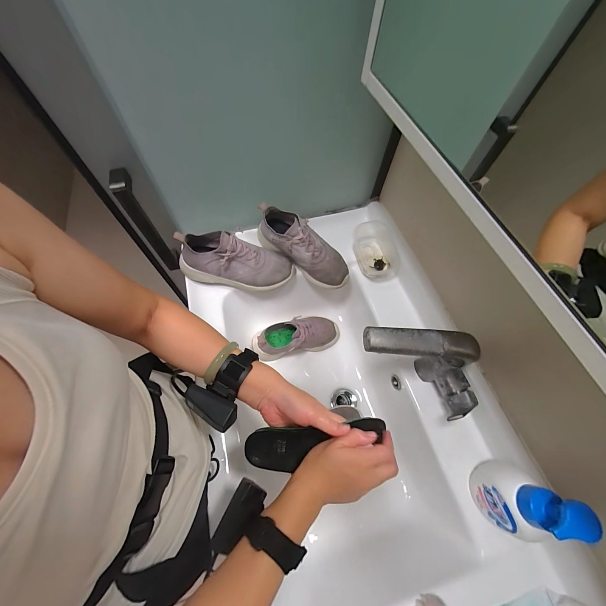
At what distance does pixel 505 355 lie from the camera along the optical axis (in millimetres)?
448

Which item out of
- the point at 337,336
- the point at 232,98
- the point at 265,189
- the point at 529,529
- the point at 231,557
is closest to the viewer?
the point at 231,557

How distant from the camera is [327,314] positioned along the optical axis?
663 millimetres

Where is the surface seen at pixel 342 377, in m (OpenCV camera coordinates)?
(0.099, 0.187, 0.656)

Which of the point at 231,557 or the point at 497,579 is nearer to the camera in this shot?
the point at 231,557

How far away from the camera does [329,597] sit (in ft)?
1.30

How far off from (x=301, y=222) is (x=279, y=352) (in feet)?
0.93

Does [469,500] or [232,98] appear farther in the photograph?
[469,500]

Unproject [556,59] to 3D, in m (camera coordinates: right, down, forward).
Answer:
(0.497, -0.478, 0.514)

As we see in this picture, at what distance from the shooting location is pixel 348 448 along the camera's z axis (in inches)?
12.78

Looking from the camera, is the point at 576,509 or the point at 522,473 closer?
the point at 576,509

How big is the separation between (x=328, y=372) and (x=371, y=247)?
32.2cm

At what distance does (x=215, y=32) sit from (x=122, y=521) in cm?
42.0

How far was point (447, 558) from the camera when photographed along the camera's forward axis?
1.309ft

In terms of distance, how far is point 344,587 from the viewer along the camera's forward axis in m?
0.40

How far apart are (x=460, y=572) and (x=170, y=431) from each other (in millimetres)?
452

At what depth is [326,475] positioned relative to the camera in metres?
0.31

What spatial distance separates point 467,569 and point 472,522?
5.9 cm

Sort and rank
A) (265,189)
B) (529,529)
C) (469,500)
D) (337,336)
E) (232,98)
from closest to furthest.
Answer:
(232,98) < (529,529) < (469,500) < (265,189) < (337,336)

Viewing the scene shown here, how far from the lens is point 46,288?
21.7 cm

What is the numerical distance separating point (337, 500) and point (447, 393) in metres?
0.24

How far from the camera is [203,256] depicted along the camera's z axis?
50.1 centimetres

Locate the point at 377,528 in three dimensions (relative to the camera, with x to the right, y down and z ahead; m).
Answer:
(0.134, 0.406, 0.473)
